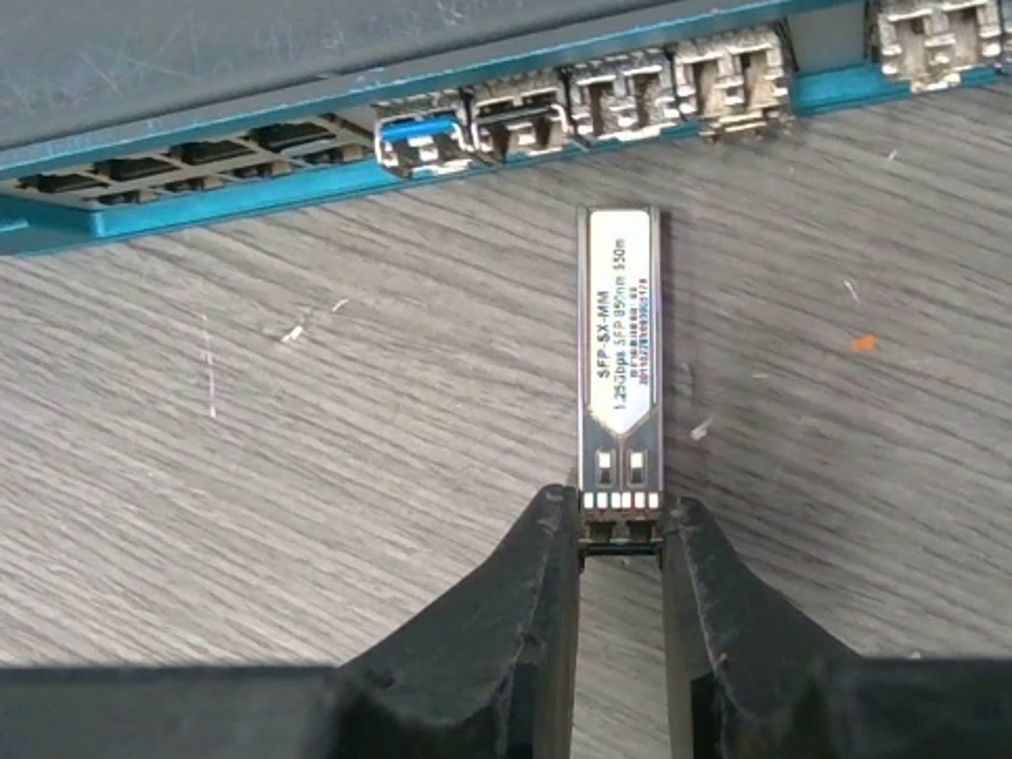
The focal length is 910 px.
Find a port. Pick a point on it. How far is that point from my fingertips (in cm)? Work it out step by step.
Where the fingertips would meet: at (622, 517), depth ≈ 14.9 cm
Port: at (937, 30), depth ≈ 10.8 cm
Forward = object depth - fingertip depth = 10.8 - 14.9 = -4.1 cm
Right of the fingertips ≈ 3.9 cm
Down from the fingertips ≈ -6.3 cm
Distance = sqrt(forward^2 + right^2 + down^2) = sqrt((-4.1)^2 + 3.9^2 + (-6.3)^2) = 8.5 cm
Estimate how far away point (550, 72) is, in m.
0.117
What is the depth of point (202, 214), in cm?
16.1
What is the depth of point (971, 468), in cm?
14.0
